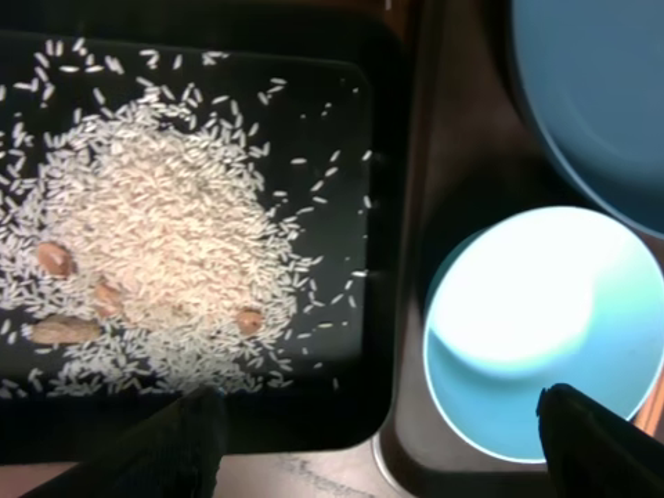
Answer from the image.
Looking through the camera, the black tray at (x=379, y=277) is about 22.3 cm away.
Out of point (x=253, y=459) and point (x=101, y=115), the one further from the camera is point (x=253, y=459).
Looking through the camera, point (x=325, y=465) is about 24.7 cm away.
